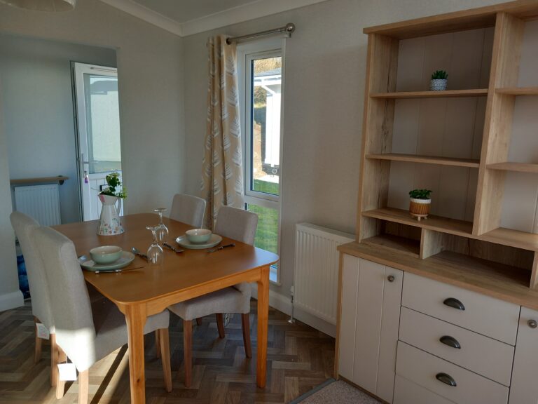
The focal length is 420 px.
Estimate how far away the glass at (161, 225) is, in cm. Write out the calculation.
Opposite edges: (159, 208), (164, 241)
Actual span ≈ 20.2 cm
Span in the image = √((164 − 159)² + (241 − 208)²) = 33 px
Distance from the camera = focal length × actual span ÷ span in the image = 420 × 20.2 ÷ 33 = 257.1 cm
